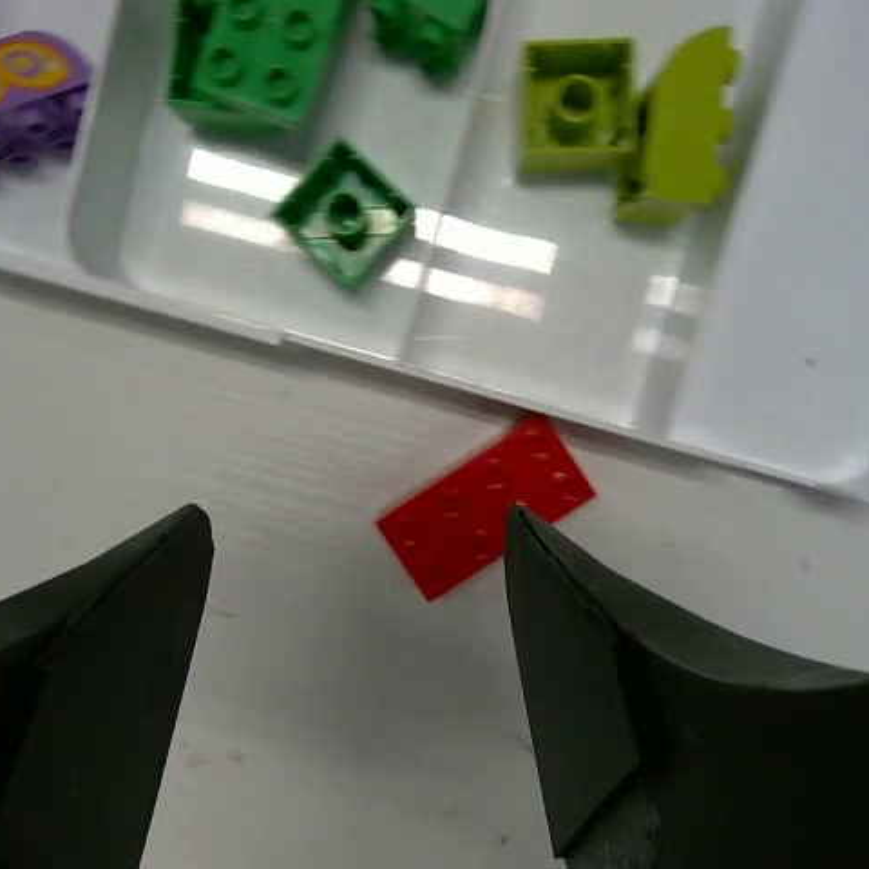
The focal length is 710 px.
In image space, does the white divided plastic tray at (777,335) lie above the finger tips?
Yes

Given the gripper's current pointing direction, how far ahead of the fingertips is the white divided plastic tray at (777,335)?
91 mm

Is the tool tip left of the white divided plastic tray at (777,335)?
Yes

